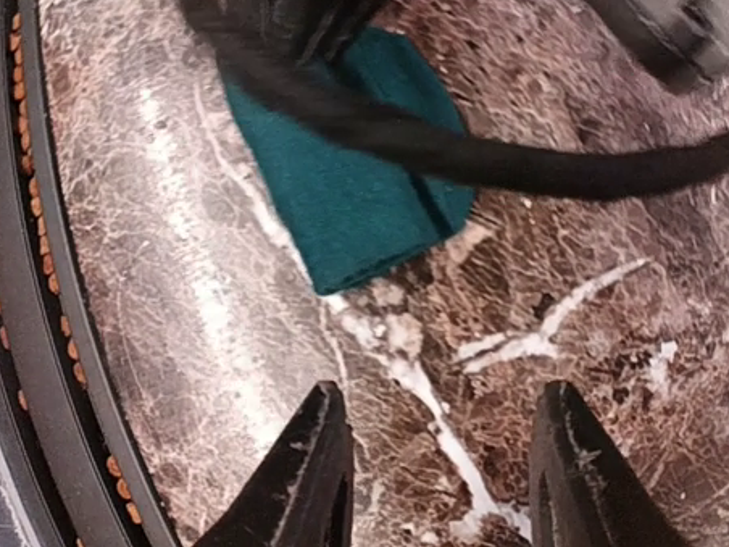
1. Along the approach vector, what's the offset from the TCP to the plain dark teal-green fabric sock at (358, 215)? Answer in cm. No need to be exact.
roughly 7 cm
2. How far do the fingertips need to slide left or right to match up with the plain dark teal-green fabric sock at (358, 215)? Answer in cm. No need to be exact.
left by 2 cm
